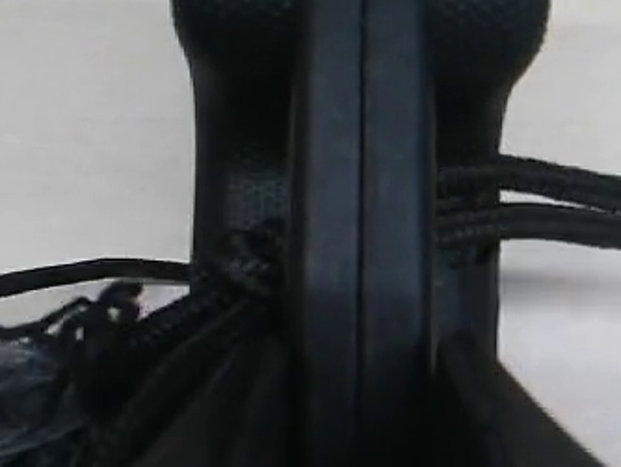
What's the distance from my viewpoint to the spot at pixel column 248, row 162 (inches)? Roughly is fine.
About 6 inches.
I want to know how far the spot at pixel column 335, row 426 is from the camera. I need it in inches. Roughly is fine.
About 4 inches.
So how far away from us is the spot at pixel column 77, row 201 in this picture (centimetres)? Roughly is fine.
About 35 centimetres.
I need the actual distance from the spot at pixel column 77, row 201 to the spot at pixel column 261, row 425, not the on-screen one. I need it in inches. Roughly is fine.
About 11 inches.
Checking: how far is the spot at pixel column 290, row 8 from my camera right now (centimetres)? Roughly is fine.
About 12 centimetres.
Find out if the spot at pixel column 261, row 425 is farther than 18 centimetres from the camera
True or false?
False.
